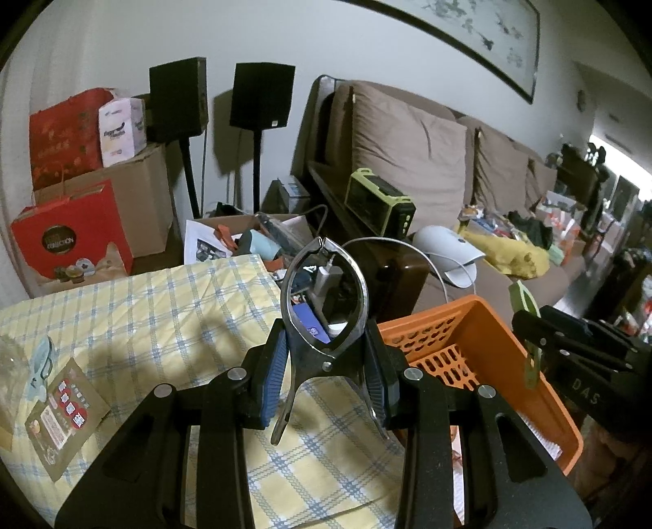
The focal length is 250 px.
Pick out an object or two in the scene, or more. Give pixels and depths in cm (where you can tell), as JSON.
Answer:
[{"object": "checked yellow cloth", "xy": [154, 309], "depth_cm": 23.0}, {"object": "steel clip", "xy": [324, 309], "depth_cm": 48.1}, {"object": "pale blue clip", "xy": [42, 364]}, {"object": "brown packet", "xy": [61, 415]}]

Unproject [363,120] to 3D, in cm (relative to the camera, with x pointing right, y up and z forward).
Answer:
(12.4, 44.1, 68.8)

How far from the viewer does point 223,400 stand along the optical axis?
0.063 meters

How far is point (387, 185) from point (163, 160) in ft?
2.038

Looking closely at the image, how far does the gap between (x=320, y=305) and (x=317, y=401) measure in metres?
0.331

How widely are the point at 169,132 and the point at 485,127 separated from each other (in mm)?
1284

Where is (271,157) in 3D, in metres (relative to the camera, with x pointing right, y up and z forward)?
(-0.205, 0.412, 0.916)

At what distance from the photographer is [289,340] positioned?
0.355ft

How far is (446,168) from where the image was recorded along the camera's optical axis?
0.812 metres

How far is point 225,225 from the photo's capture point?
0.625 m

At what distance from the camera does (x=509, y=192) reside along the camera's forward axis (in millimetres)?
995

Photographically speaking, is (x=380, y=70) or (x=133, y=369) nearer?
(x=133, y=369)

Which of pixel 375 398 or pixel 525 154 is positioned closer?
pixel 375 398

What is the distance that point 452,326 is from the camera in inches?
14.10

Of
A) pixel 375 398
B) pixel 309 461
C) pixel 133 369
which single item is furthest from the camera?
pixel 133 369

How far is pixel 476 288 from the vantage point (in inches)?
24.93

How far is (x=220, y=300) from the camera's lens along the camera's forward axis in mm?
255

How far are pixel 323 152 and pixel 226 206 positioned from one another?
1.339ft
